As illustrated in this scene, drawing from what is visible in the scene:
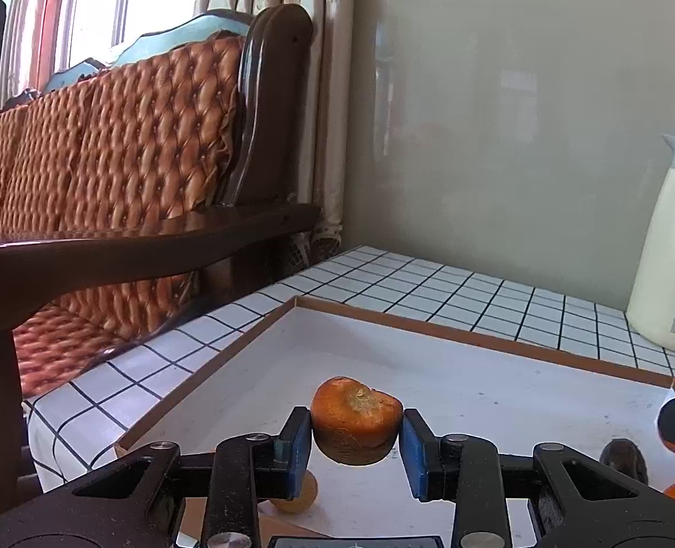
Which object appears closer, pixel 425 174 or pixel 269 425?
pixel 269 425

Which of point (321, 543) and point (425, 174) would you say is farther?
point (425, 174)

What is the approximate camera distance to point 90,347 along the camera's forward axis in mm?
633

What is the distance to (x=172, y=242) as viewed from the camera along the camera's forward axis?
0.447m

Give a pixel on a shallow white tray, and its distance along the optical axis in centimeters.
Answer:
(472, 378), 31.9 centimeters

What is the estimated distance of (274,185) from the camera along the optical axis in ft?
2.201

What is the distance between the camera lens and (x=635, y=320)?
0.452m

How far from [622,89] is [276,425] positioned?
2.048ft

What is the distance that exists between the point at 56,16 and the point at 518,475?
2.139m

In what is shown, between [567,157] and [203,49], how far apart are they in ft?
1.969

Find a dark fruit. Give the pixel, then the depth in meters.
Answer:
[625,459], 0.193 meters

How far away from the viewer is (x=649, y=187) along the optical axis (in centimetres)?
49.5

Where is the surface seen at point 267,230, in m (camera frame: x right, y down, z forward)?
(-0.097, -0.061, 0.594)

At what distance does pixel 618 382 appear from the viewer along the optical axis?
276 mm

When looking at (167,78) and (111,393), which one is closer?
(111,393)

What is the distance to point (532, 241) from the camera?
1.996 feet

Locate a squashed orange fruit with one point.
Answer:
[355, 417]

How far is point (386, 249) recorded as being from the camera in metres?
0.740

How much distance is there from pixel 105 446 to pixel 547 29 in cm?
72.5

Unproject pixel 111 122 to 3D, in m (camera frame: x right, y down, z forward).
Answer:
(-0.458, -0.316, 0.752)
